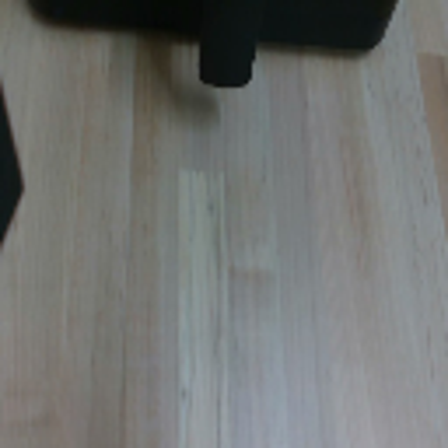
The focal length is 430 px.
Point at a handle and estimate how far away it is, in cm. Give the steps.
Position in the image: (229, 57)
Edge pixels: (200, 40), (253, 45)
Size in pixels = sqrt((253 - 200)^2 + (45 - 40)^2) = 53 px
Actual size: about 3.2 cm
Depth = focal length * actual size / size in pixels = 430 * 3.2 / 53 = 26.0 cm
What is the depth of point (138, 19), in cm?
31.9
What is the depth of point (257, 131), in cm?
32.0
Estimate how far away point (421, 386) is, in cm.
27.7
